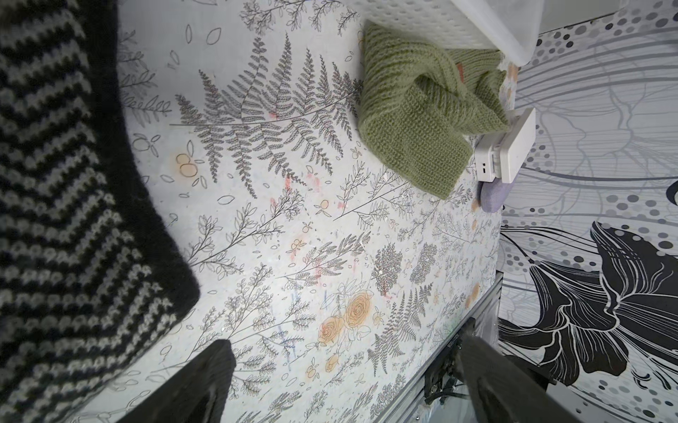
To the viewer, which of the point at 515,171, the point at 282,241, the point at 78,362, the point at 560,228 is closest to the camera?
the point at 78,362

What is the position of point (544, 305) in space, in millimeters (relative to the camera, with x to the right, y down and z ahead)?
(537, 230, 638)

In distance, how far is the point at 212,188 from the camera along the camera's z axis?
0.506 feet

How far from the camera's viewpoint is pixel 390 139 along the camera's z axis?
9.61 inches

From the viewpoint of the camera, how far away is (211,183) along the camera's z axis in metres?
0.153

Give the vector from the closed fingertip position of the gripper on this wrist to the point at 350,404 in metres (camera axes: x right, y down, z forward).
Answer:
(0.008, 0.168, 0.196)

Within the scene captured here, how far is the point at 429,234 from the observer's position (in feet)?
1.174

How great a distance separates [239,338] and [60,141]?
0.493 feet

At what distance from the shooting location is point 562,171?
1.822 feet

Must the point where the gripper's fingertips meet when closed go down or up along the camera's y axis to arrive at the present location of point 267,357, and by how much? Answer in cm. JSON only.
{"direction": "down", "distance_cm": 6.5}

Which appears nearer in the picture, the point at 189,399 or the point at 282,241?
the point at 189,399

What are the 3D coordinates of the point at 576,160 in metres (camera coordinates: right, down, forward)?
(0.522, -0.111, 0.534)

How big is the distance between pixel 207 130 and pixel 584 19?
447mm

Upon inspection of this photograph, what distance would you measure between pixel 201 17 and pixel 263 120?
60mm

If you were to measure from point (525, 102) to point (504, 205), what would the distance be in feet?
0.809

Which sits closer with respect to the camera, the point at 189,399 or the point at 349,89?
the point at 189,399

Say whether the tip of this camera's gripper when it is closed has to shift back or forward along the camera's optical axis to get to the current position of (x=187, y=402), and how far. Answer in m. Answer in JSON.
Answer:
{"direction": "back", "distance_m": 0.027}

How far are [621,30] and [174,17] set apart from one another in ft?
2.400

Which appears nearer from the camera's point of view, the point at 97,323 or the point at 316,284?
the point at 97,323

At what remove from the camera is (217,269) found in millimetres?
164

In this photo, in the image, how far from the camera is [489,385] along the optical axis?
0.069m

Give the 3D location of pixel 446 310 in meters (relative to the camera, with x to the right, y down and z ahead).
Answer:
(0.192, 0.169, 0.446)

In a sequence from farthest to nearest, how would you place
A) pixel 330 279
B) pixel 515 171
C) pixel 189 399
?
pixel 515 171 → pixel 330 279 → pixel 189 399

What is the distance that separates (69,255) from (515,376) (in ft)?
0.530

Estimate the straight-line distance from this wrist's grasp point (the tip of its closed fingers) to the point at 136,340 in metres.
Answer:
0.095

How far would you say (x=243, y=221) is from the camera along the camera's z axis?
0.171 meters

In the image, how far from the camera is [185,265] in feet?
0.419
